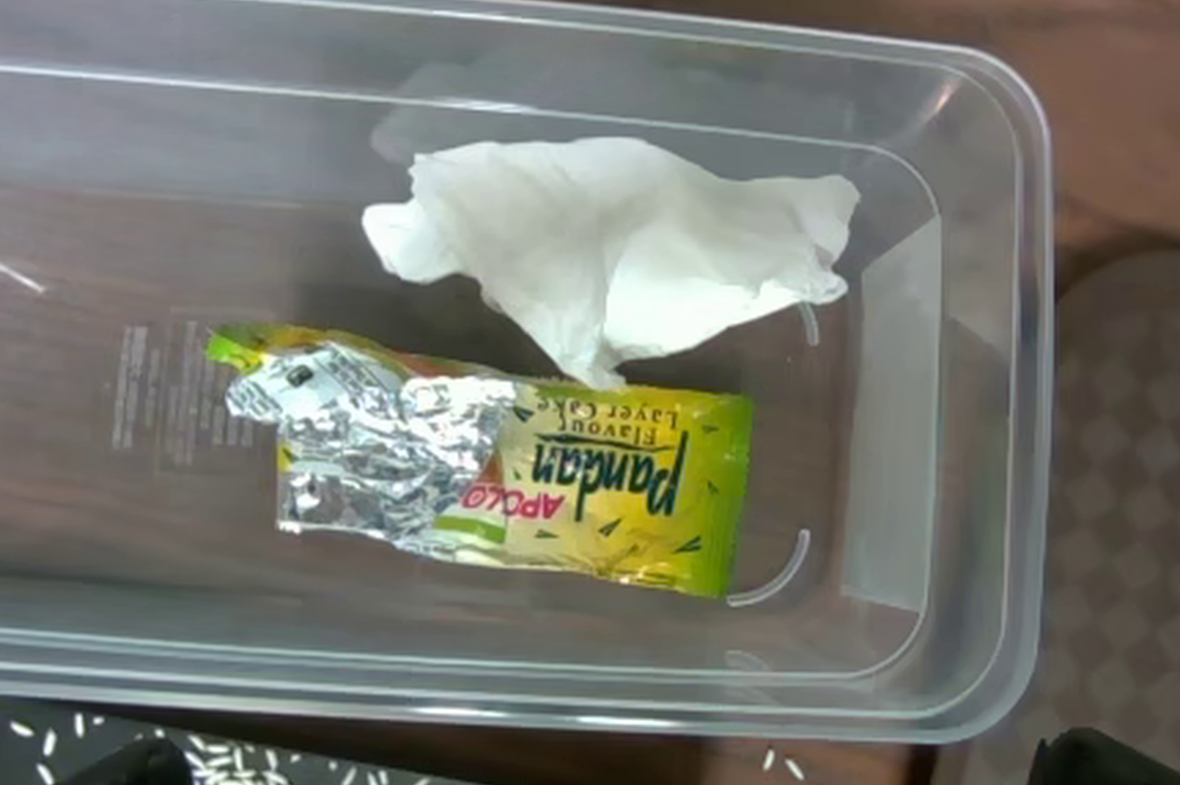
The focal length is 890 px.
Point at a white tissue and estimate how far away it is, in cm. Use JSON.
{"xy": [629, 253], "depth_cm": 20.7}
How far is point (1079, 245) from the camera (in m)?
0.272
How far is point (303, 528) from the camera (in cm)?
23.0
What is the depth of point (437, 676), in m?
0.175
